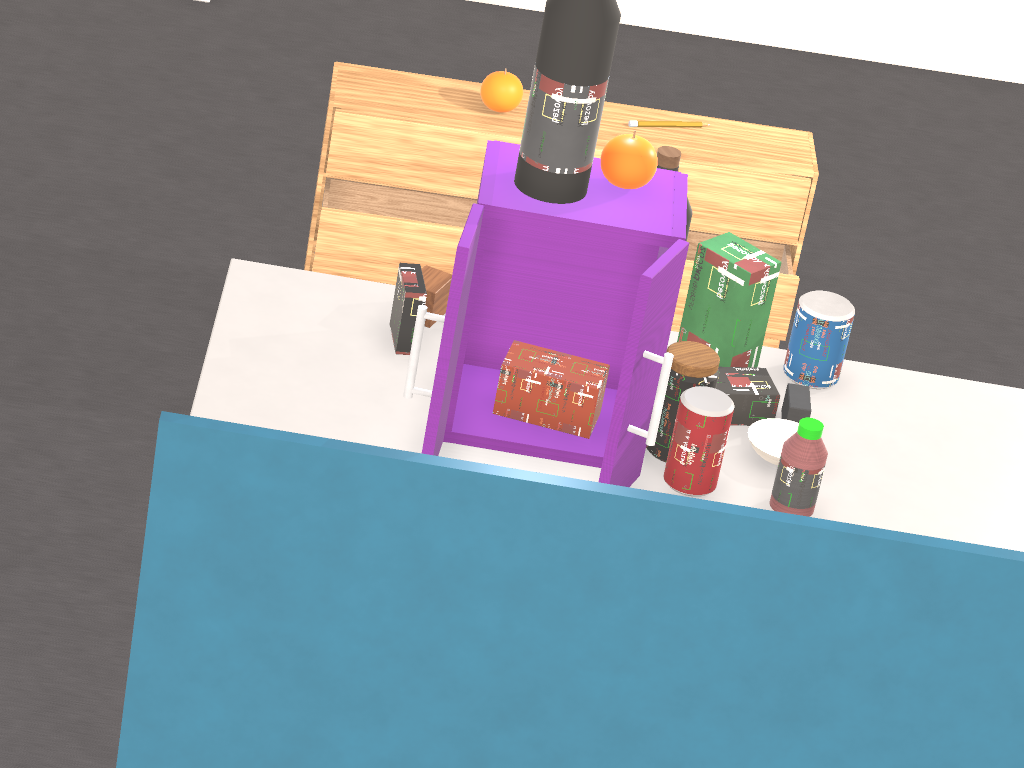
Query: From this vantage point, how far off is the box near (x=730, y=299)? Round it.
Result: In this image, the depth of the box near (x=730, y=299) is roughly 4.2 meters.
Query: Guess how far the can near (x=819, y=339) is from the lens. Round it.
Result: The can near (x=819, y=339) has a depth from the camera of 4.3 meters.
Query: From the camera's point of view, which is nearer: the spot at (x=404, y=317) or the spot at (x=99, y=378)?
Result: From the camera's viewpoint, the closer of the spot at (x=404, y=317) and the spot at (x=99, y=378) is the spot at (x=404, y=317).
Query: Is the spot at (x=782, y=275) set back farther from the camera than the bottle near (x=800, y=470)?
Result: yes
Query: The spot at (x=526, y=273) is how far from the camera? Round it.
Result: The picture puts the spot at (x=526, y=273) at a depth of 4.1 meters.
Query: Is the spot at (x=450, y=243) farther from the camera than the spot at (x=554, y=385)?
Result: yes
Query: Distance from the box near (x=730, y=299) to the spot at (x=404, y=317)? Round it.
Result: The Euclidean distance from the spot at (x=404, y=317) to the box near (x=730, y=299) measures 0.4 meters.
